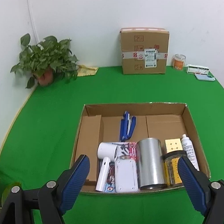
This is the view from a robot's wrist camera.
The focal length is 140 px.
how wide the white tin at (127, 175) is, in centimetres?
It's about 6.7 cm across.

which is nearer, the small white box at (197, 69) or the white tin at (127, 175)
Closer: the white tin

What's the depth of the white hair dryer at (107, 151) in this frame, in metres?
Close to 0.408 m.

